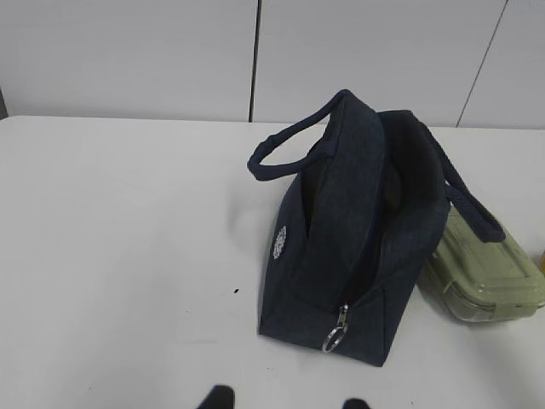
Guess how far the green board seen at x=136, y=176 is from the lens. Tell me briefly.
I can't find the green board in this picture.
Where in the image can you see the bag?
x=358, y=231
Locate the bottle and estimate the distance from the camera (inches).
I don't see the bottle anywhere in the frame.
